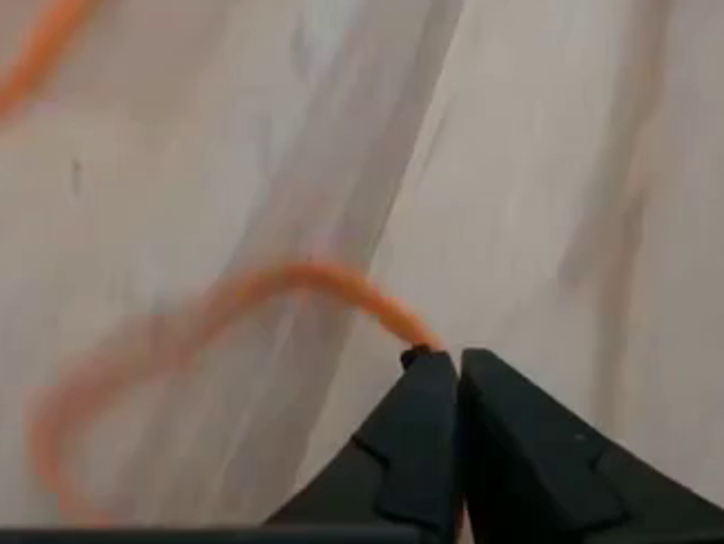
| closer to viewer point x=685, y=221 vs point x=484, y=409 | Point x=484, y=409. |
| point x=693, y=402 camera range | 12.5 cm. |
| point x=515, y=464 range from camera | 7.3 cm. |
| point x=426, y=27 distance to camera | 15.8 cm. |
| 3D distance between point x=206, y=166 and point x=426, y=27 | 6.0 cm. |
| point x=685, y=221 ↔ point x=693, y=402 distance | 3.8 cm. |
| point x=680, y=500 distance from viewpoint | 6.2 cm. |
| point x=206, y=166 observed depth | 13.7 cm. |
